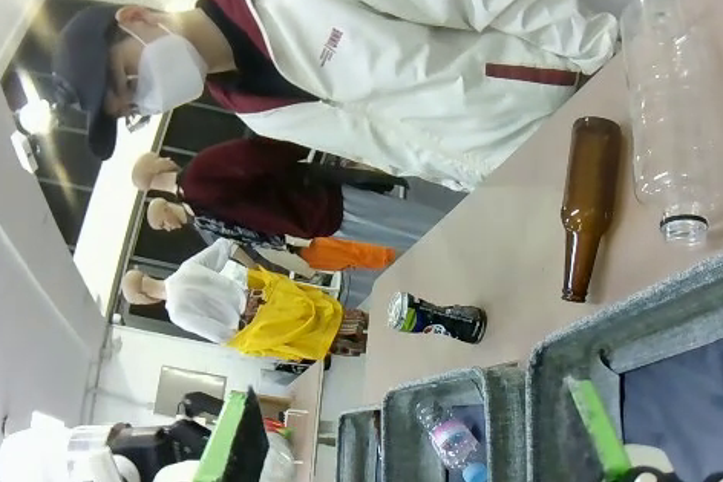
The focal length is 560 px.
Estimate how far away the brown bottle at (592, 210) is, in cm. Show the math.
Actual size ≈ 5.2 cm
Edge pixels: (563, 206), (612, 213)
Apparent size = sqrt((612 - 563)^2 + (213 - 206)^2) = 49 px
Depth = focal length * actual size / apparent size = 560 * 5.2 / 49 = 59.4 cm
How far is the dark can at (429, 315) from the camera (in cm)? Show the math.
Actual size ≈ 13.9 cm
Edge pixels: (390, 309), (486, 326)
Apparent size = sqrt((486 - 390)^2 + (326 - 309)^2) = 97 px
Depth = focal length * actual size / apparent size = 560 * 13.9 / 97 = 80.2 cm
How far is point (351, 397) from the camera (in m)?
3.014
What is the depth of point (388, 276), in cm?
127.1
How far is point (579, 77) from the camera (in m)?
0.782
